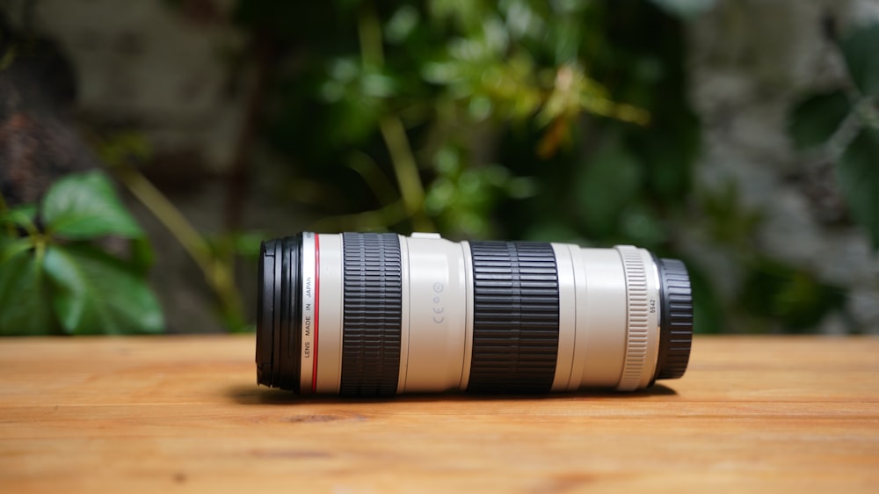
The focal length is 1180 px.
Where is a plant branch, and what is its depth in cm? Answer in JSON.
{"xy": [185, 236], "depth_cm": 94.4}
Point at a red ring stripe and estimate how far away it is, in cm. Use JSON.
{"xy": [316, 308], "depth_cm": 54.9}
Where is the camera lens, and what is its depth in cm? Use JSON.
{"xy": [467, 316], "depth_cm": 56.6}
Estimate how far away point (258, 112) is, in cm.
104.9
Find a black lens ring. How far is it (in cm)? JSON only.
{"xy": [371, 314], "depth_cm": 55.4}
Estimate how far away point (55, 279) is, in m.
0.731
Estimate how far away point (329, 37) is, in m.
1.001
